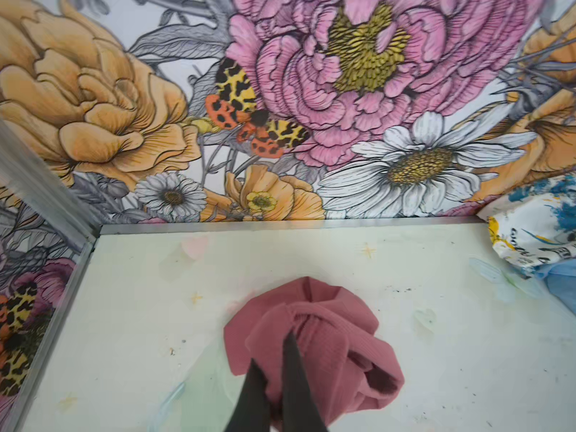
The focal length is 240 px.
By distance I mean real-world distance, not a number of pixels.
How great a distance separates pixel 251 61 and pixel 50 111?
27.6 centimetres

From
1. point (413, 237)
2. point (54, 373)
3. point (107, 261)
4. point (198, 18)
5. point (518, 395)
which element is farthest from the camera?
point (413, 237)

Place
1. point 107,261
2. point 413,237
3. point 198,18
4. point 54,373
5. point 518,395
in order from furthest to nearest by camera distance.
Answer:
point 413,237, point 107,261, point 518,395, point 54,373, point 198,18

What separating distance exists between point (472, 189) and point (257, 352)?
0.560m

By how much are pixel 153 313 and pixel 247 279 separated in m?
0.159

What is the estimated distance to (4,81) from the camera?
0.892ft

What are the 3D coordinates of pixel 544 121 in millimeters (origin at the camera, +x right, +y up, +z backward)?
(382, 133, -378)

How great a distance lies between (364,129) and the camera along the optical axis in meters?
0.365

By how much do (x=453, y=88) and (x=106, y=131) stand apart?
48.3 cm

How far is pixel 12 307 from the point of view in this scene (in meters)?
0.350

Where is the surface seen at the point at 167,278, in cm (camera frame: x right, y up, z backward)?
(-21.6, -10.3, -42.7)

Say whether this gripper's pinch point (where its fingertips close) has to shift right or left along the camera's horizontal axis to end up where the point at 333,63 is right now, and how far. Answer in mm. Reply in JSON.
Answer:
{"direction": "right", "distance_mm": 60}

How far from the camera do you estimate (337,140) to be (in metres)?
0.378

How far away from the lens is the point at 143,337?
1.224ft

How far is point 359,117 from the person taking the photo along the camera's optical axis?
0.349m

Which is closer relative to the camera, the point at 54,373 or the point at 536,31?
the point at 536,31

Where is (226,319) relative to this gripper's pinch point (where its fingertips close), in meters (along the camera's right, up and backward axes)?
(-0.097, -0.109, -0.301)

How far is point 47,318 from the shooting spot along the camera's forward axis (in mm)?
409

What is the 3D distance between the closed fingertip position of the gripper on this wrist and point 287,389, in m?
0.028

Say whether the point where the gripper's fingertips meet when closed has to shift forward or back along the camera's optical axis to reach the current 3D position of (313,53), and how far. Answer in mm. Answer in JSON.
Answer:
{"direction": "forward", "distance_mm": 185}

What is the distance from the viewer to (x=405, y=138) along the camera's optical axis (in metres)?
0.383

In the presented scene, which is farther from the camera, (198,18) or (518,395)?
(518,395)

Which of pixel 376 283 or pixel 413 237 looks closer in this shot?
pixel 376 283

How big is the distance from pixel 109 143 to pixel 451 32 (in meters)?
0.466

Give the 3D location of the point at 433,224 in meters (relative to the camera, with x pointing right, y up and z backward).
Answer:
(0.305, -0.015, -0.529)

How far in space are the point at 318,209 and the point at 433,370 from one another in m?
0.306

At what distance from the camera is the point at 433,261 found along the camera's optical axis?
0.479 meters
